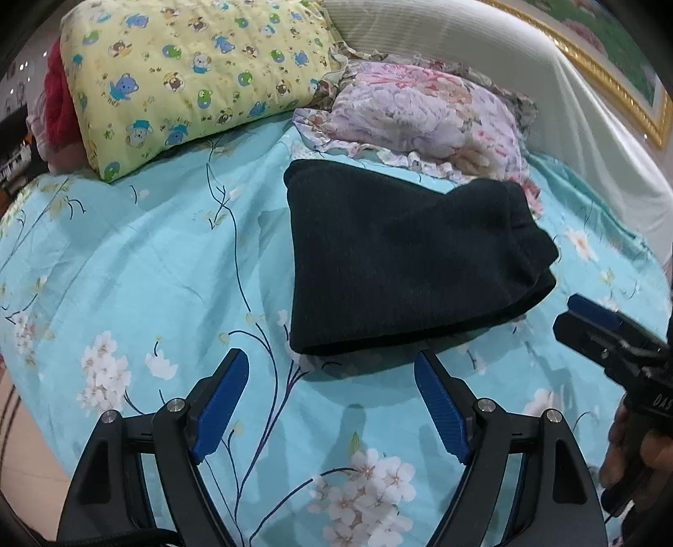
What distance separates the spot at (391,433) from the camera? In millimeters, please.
137 millimeters
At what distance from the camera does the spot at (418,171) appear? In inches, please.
13.8 inches
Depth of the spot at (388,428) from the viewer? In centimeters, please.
13.9 centimeters
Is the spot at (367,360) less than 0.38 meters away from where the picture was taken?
yes
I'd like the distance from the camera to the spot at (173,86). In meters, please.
0.191 meters
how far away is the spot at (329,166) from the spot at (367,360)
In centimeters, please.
14.7 centimeters
